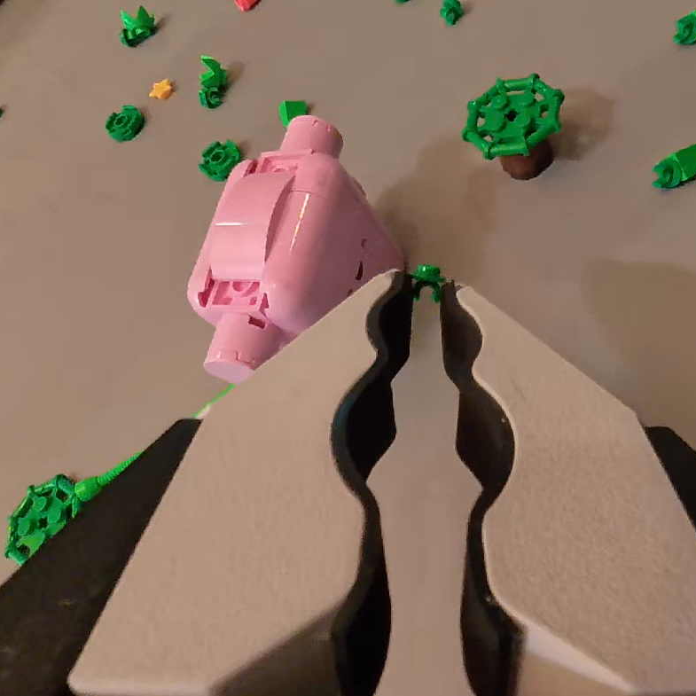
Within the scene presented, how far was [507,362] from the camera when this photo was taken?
106 millimetres

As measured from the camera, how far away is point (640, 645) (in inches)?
2.53

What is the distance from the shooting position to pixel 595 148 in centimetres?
20.6

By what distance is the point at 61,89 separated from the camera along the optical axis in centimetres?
35.2

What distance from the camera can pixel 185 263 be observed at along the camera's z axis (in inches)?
10.29

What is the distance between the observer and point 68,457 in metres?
0.243

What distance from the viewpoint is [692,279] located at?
17.4 centimetres

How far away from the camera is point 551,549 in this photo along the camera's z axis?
0.075 metres

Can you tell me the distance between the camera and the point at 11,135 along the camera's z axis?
35.2 cm
